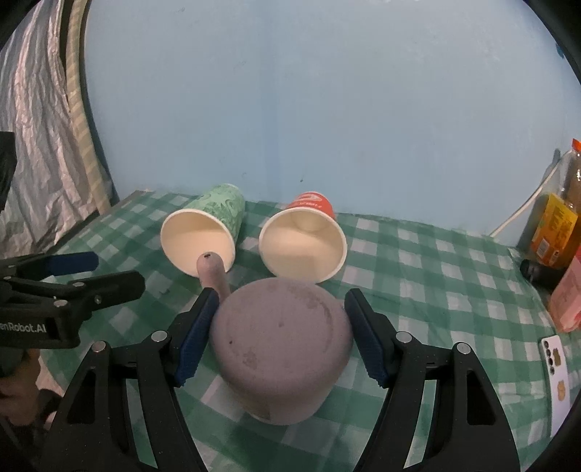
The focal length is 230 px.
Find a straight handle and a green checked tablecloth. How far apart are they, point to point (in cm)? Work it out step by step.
Straight handle: pixel (214, 272), depth ≈ 13.3 cm
Green checked tablecloth: pixel (436, 276), depth ≈ 24.2 cm
Offset across the image ≈ 24.7 cm
Depth offset = 24.2 - 13.3 = 10.9 cm
Total distance = √(offset across the image² + depth offset²) = √(24.7² + 10.9²) = 27.0 cm
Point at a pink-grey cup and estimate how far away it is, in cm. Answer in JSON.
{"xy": [280, 348], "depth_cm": 8.6}
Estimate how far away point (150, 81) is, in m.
0.319
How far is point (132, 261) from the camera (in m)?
0.267
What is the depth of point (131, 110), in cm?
36.6
